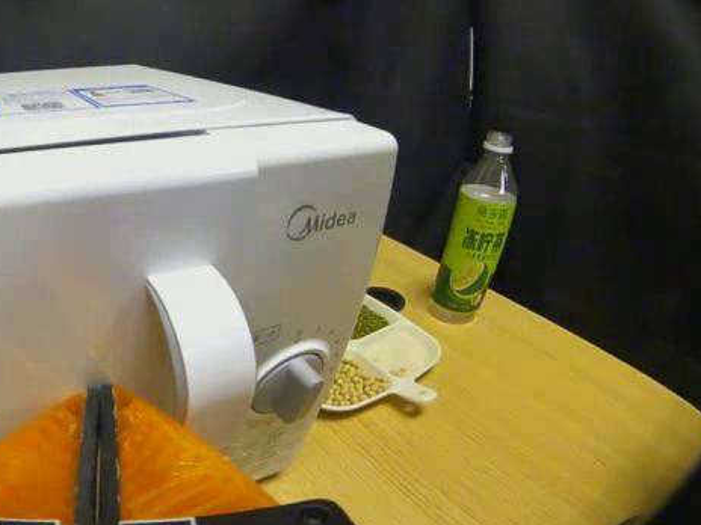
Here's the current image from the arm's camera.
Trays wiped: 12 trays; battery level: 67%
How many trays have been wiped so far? 12 trays
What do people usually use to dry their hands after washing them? A towel
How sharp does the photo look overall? Slightly soft and grainy
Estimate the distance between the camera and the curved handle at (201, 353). The curved handle at (201, 353) sits about 0.122 metres away.
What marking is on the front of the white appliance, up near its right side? It has the Midea brand name and logo in grey.
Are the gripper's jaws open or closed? The gripper looks closed, with its two dark jaws together.
